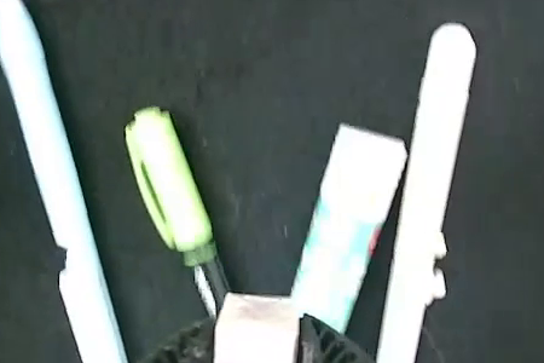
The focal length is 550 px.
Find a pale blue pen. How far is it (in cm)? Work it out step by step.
Location: (47, 186)
Edges: (38, 190), (79, 179)
Size in the image = sqrt((79 - 38)^2 + (190 - 179)^2) = 42 px
Actual size ≈ 1.3 cm
Distance from the camera = focal length * actual size / size in the image = 550 * 1.3 / 42 = 17.0 cm
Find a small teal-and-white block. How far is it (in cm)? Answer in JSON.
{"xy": [346, 224], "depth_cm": 17.0}
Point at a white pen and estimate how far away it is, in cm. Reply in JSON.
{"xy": [428, 199], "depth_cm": 17.5}
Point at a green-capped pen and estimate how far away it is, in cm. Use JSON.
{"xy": [168, 196], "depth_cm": 16.7}
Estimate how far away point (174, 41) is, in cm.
15.9
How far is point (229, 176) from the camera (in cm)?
17.3
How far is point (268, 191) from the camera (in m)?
0.175
